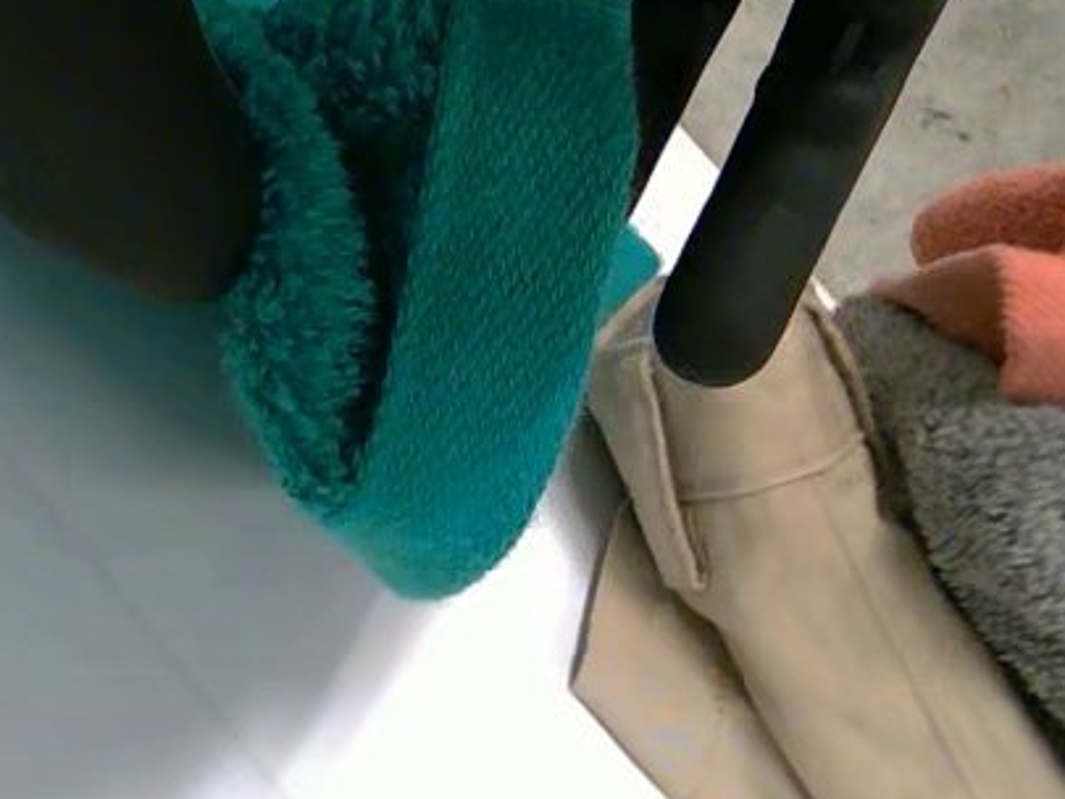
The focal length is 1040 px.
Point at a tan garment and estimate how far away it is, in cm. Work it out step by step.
Position in the image: (832, 726)
Endpoints: (654, 777), (958, 615)
Span in pixels = sqrt((958 - 654)^2 + (777 - 615)^2) = 344 px
True span: about 7.1 cm
Depth = focal length * true span / span in pixels = 1040 * 7.1 / 344 = 21.5 cm
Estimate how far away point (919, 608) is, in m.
0.214
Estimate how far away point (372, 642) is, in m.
0.194
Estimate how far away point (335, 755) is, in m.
0.173
